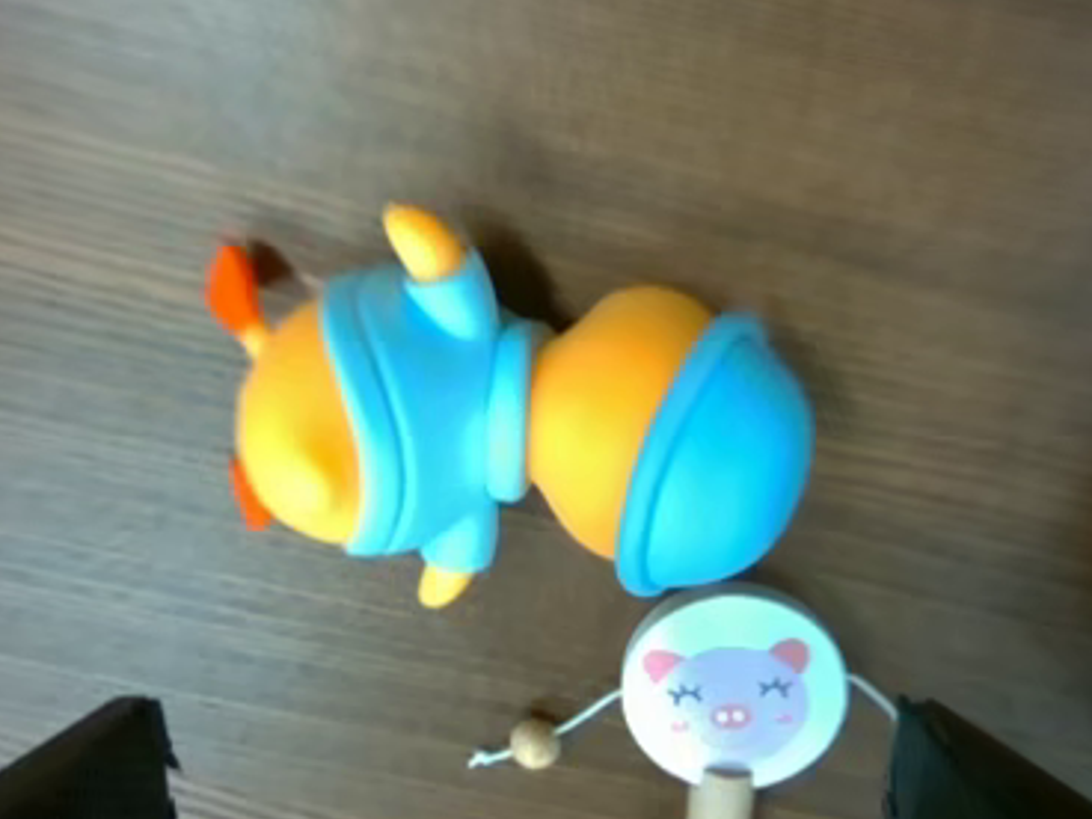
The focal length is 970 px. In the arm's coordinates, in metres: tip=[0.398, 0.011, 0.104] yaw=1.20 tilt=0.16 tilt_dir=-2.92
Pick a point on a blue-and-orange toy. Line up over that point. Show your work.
Blue-and-orange toy: pixel (422, 405)
Going straight down, the gripper lands at: (567, 456)
Gap right in the image ≈ -0.025 m
Gap up in the image ≈ 0.009 m
Image right, in the arm's axes = (cos(yaw), sin(yaw)) = (cos(1.20), sin(1.20)) = (0.362, 0.932)
Image up, in the arm's axes = (-sin(yaw), cos(yaw)) = (-0.932, 0.362)
Move = gap right × image right + gap up × image up = -0.025 × (0.362, 0.932) + 0.009 × (-0.932, 0.362) = (-0.017, -0.020) m
Target = tip + move = (0.398, 0.011) + (-0.017, -0.020) = (0.381, -0.009) m
Distance to move = √((-0.017)² + (-0.020)²) = 0.026 m
Lined up before moving (within 0.02 m)? 0.026 ≥ 0.02, so no
